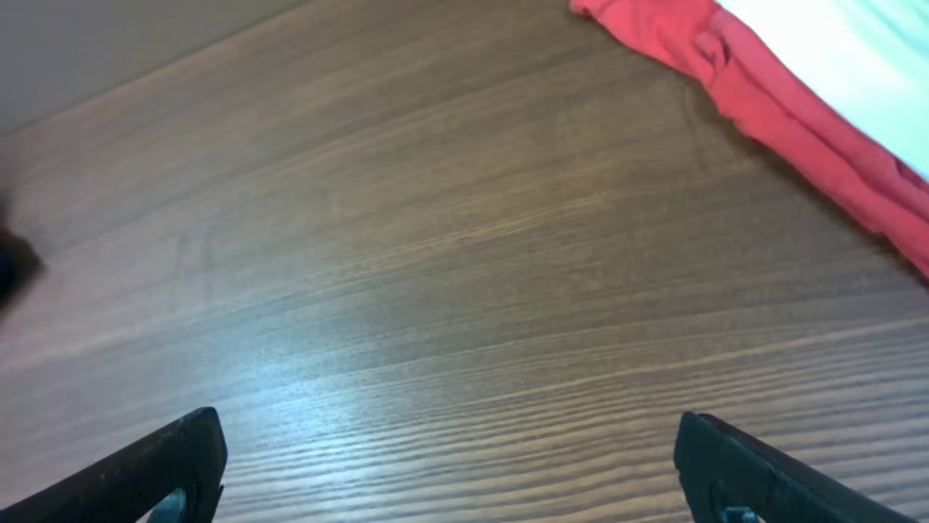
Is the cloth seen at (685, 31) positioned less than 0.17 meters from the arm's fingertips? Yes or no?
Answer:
no
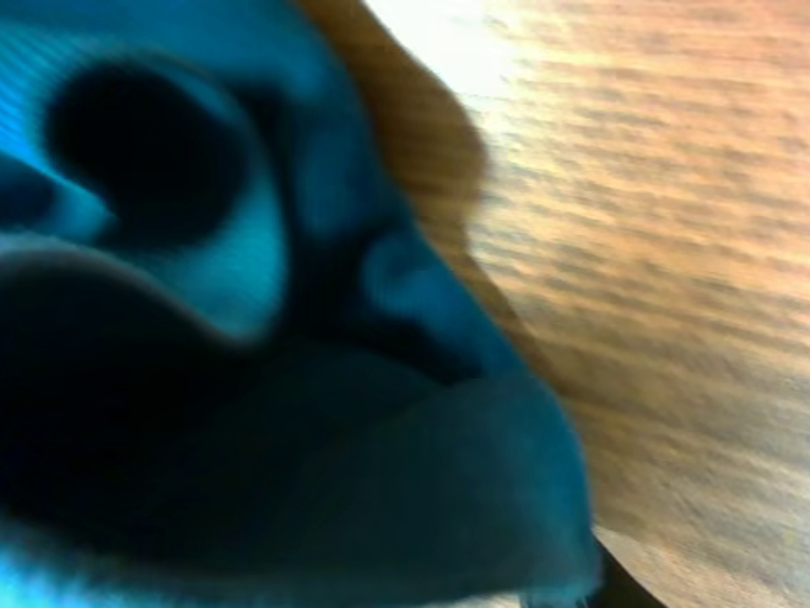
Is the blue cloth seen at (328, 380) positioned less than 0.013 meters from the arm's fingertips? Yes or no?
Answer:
no
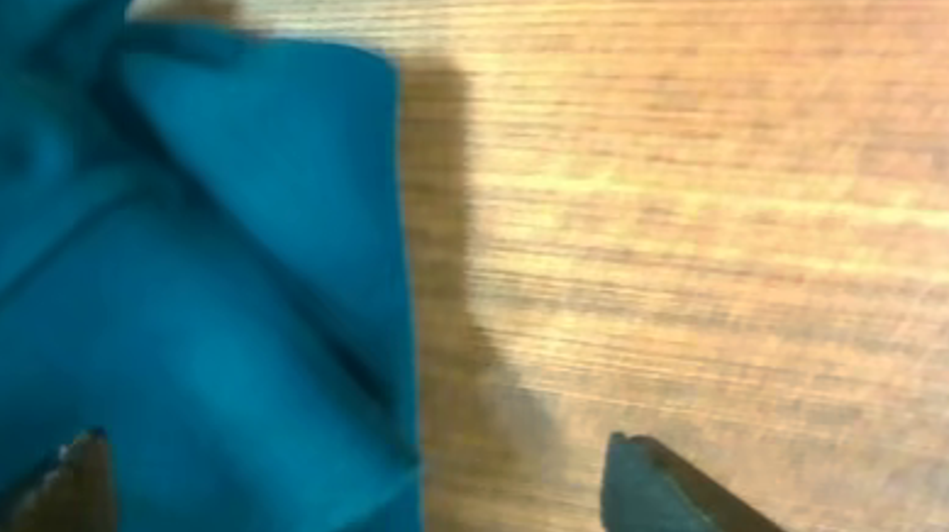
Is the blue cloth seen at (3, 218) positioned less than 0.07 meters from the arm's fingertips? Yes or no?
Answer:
no
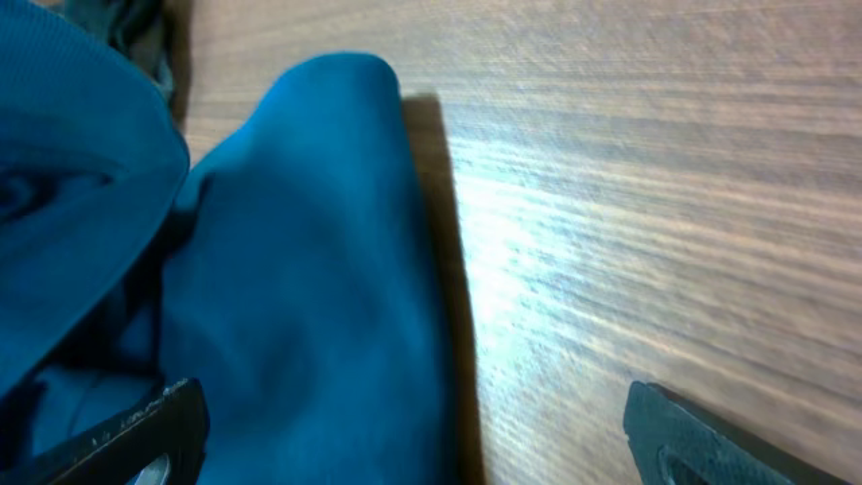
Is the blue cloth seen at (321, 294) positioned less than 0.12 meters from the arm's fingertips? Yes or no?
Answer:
yes
